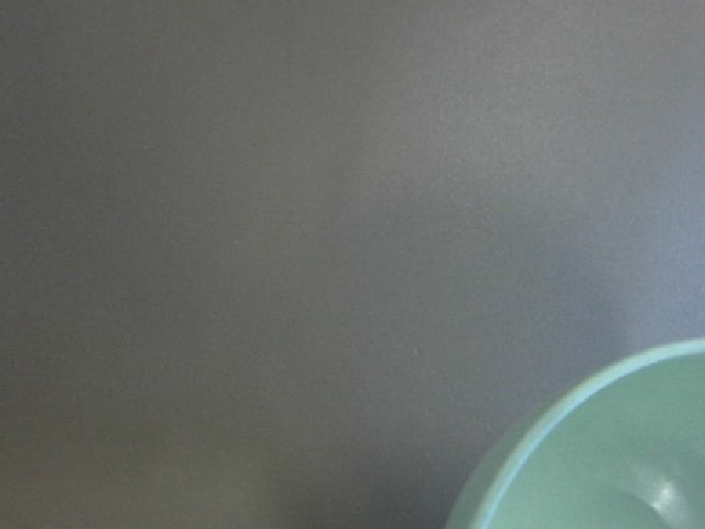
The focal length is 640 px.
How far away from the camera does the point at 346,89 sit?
0.717ft

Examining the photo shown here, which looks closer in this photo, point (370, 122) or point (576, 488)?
point (576, 488)

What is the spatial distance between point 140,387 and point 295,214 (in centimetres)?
7.0

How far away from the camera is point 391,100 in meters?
0.222

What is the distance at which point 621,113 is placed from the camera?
24.6cm

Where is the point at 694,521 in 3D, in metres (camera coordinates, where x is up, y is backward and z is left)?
(-0.079, -0.192, -0.106)

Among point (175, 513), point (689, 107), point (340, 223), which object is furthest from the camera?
point (689, 107)

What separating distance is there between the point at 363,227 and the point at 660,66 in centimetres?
14.4

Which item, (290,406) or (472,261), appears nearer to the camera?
(290,406)

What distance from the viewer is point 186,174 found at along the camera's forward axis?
201 millimetres

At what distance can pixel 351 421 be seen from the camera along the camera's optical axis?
7.94 inches

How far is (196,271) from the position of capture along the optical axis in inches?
7.75

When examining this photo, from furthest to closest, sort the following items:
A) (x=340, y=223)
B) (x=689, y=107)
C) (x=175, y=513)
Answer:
(x=689, y=107)
(x=340, y=223)
(x=175, y=513)

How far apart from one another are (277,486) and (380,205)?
0.095m

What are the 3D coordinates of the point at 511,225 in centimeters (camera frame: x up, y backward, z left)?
(1.4, -22.7, -5.7)

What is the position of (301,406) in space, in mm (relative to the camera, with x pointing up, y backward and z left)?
(-44, -199, 16)

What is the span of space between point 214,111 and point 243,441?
0.337 ft

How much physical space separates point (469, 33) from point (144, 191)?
0.128m

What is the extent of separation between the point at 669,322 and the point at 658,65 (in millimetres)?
104

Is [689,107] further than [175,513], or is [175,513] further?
[689,107]

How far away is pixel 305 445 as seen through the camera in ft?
0.647

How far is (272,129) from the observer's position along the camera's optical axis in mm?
210

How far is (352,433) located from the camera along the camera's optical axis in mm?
201
